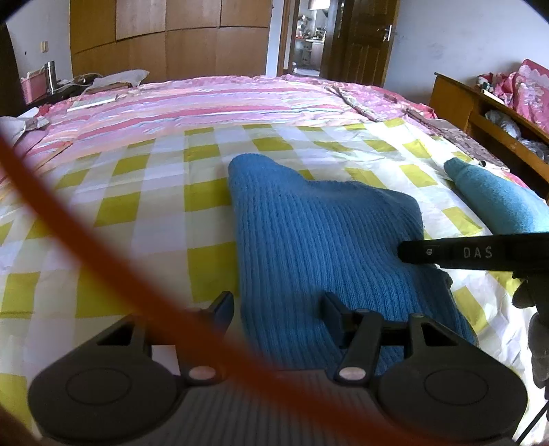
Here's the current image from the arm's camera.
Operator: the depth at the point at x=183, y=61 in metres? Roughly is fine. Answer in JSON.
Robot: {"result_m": 1.59}
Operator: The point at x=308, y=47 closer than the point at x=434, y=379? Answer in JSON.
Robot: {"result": false}
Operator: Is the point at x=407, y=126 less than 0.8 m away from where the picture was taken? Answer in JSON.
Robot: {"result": true}
